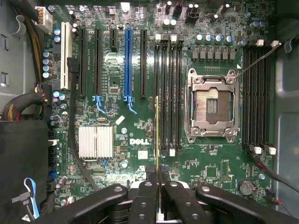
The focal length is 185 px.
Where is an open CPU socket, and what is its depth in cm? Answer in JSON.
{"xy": [213, 105], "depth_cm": 25.4}
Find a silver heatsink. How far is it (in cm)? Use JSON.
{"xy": [96, 142], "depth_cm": 24.5}
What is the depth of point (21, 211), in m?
0.179
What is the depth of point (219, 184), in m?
0.259
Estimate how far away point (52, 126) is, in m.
0.248
